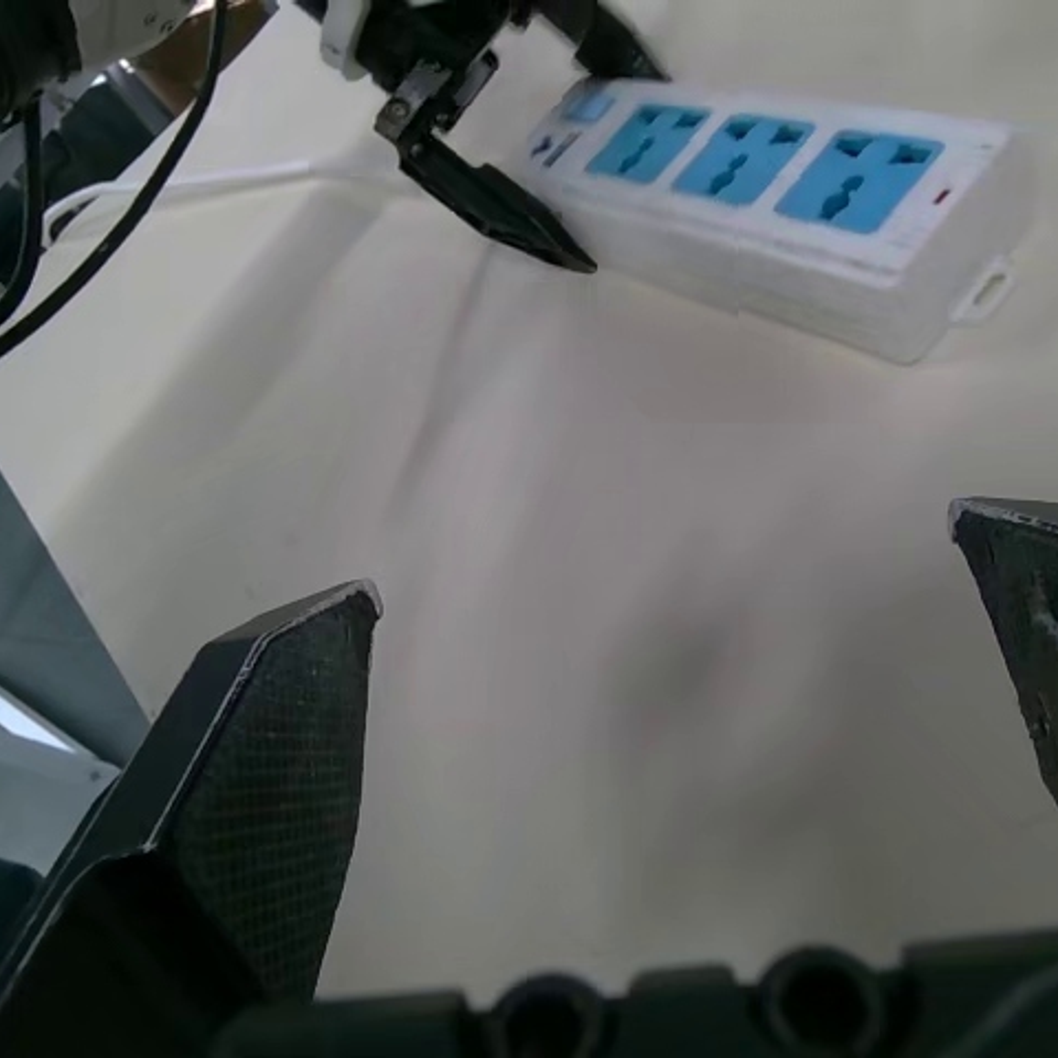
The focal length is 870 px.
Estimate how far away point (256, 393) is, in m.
0.370
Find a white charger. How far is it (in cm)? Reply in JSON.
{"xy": [865, 225], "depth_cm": 19.5}
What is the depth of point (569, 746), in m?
0.200
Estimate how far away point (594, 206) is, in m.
0.263
